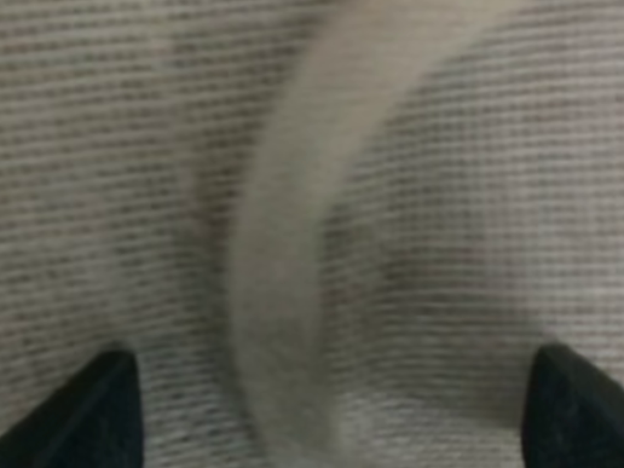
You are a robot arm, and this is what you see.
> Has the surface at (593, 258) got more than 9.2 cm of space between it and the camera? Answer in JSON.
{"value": true}
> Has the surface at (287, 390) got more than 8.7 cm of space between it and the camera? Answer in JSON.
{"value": true}
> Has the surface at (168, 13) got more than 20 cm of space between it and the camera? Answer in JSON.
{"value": false}
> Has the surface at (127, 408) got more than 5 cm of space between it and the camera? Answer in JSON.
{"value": true}
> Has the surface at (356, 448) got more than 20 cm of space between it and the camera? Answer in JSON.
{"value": false}
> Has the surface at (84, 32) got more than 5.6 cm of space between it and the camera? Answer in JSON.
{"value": true}
